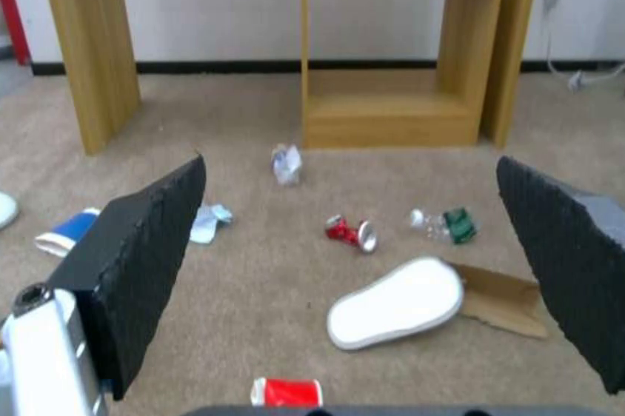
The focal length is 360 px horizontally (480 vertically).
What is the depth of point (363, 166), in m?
1.063
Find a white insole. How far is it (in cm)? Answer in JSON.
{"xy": [418, 296], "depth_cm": 64.3}
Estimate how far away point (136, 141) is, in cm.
116.9
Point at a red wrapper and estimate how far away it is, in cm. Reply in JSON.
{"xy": [269, 392], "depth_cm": 50.0}
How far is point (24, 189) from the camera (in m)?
0.962
